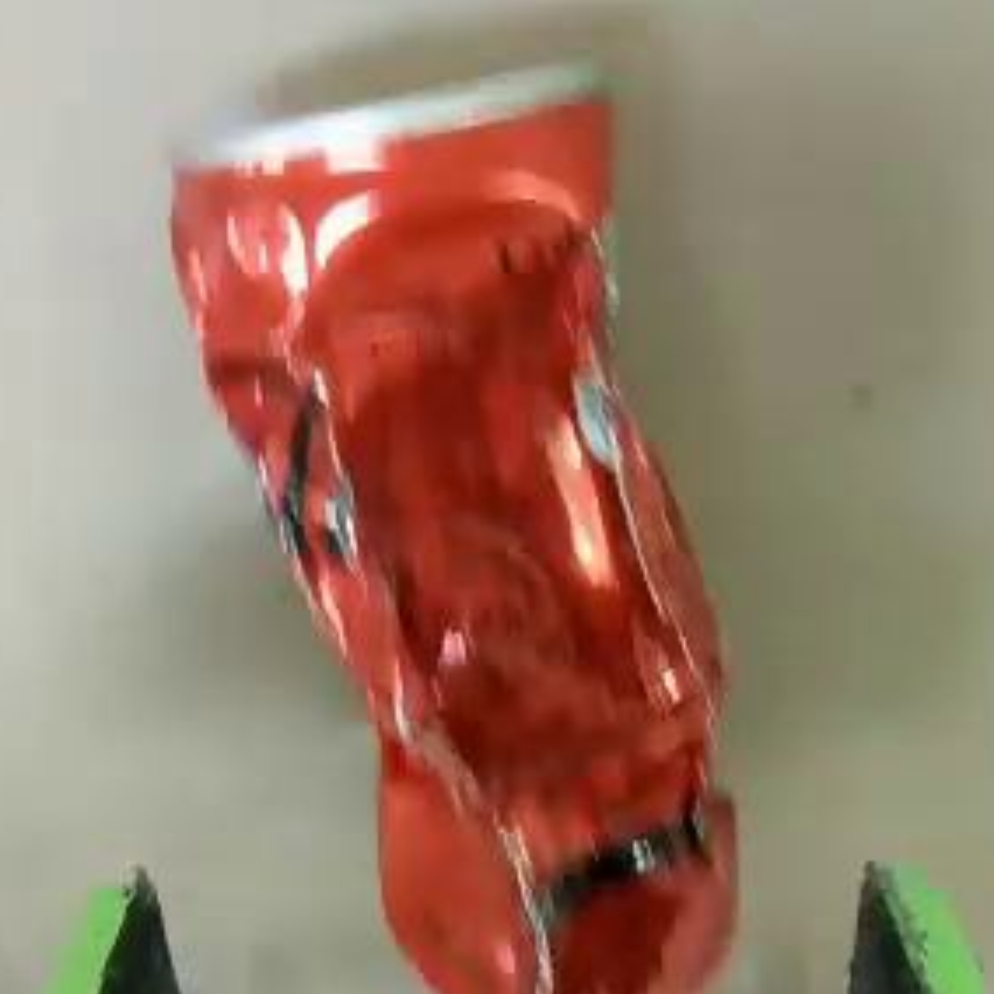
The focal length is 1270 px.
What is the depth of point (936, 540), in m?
0.184
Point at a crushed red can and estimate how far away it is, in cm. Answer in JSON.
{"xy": [390, 264], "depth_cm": 12.2}
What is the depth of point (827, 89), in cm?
15.7
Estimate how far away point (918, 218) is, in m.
0.164
